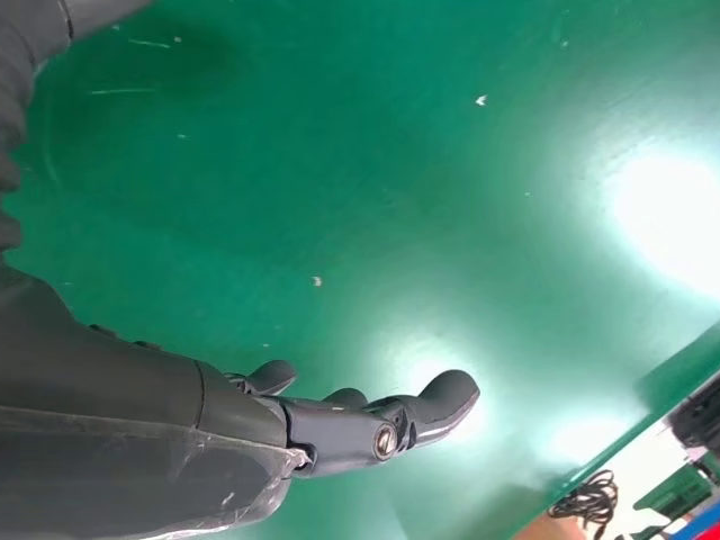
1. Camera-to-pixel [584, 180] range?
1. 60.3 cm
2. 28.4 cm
2
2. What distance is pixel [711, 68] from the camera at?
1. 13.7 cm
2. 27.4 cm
2
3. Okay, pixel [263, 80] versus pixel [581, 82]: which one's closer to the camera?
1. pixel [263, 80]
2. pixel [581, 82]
1
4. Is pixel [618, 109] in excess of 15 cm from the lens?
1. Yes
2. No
1
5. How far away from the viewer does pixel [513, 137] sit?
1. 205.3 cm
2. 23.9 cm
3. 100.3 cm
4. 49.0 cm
2
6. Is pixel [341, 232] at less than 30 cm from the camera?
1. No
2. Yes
2
